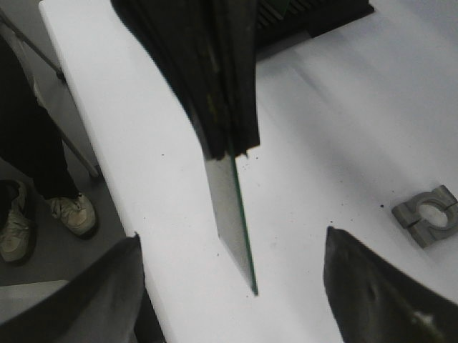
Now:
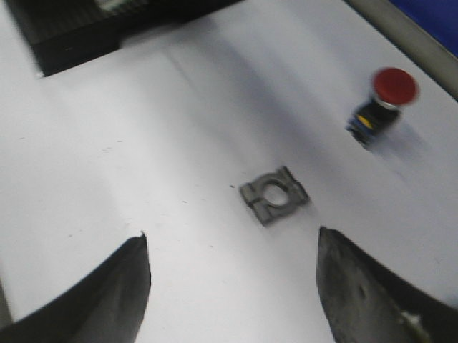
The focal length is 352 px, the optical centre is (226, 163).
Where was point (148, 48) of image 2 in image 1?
[278, 63]
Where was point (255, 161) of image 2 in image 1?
[405, 179]
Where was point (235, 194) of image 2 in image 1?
[386, 215]
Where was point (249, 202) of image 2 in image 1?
[408, 224]
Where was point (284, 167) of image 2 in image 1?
[443, 186]
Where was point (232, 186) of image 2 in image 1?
[382, 205]
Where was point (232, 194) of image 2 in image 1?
[384, 215]
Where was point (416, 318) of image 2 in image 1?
on the gripper
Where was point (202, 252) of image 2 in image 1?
hidden
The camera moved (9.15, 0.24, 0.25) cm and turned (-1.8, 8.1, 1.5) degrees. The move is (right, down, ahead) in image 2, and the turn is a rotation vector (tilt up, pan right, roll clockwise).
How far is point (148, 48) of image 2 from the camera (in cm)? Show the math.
Same point in image 1: (278, 63)
Lens distortion: small
With the camera's turn undone = (278, 63) rotated by (1.8, -8.1, -1.5) degrees = (225, 51)
Shift in x = 225 - 148 = 77 px
Pixels from centre = 225 - 226 = -1 px
Depth = (focal length * move right - pixels from centre * move ahead) / shift = (352 * 9.15 - (-1) * 0.25) / 77 = (3220.8 - (-0.25)) / 77 = 3221.05 / 77 = 41.8 cm
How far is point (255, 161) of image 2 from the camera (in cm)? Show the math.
Same point in image 1: (405, 179)
Lens distortion: small
With the camera's turn undone = (405, 179) rotated by (1.8, -8.1, -1.5) degrees = (346, 164)
Shift in x = 346 - 255 = 91 px
Pixels from centre = 346 - 226 = 120 px
Depth = (focal length * move right - pixels from centre * move ahead) / shift = (352 * 9.15 - 120 * 0.25) / 91 = (3220.8 - 30) / 91 = 3190.8 / 91 = 35.1 cm
